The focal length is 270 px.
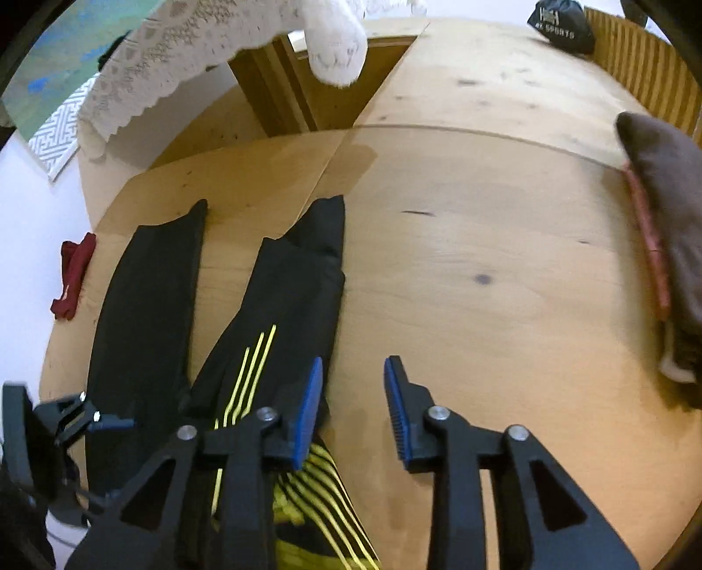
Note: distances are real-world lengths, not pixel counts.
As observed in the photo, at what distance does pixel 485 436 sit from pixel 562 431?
164 millimetres

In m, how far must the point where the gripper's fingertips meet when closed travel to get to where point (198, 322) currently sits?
0.23

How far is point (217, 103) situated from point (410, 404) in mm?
1142

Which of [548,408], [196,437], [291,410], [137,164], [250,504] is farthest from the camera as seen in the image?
[137,164]

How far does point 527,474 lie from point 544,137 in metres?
0.45

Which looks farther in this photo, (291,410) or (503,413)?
(503,413)

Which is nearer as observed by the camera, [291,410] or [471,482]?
[471,482]

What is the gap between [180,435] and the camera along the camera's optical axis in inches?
2.59

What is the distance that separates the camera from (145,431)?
0.22 metres

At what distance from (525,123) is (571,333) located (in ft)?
1.15

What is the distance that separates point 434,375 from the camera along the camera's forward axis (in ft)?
0.65

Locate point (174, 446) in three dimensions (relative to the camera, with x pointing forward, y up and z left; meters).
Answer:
(0.060, -0.045, 0.054)

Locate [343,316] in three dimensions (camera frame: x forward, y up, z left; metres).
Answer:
(0.238, -0.017, 0.007)

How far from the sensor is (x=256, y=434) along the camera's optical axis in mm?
71

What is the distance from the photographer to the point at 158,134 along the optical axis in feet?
1.92

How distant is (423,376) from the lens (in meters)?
0.20

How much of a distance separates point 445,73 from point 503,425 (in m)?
0.66

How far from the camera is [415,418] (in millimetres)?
80

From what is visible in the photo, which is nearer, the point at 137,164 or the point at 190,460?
the point at 190,460

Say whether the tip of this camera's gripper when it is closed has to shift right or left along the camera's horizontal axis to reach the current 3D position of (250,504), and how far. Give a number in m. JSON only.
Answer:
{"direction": "left", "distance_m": 0.025}

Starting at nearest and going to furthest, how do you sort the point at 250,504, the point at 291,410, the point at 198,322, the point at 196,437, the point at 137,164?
1. the point at 250,504
2. the point at 196,437
3. the point at 291,410
4. the point at 198,322
5. the point at 137,164

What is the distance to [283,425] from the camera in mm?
80

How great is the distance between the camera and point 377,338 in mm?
223

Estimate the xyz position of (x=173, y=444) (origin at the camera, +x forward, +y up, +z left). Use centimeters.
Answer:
(6.1, -4.5, 5.5)

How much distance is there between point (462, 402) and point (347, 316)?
0.397 ft

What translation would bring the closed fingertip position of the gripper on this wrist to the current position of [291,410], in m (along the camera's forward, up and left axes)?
(-0.040, -0.003, 0.023)

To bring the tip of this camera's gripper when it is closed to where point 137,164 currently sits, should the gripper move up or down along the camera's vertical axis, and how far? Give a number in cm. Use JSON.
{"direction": "up", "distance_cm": 45.3}
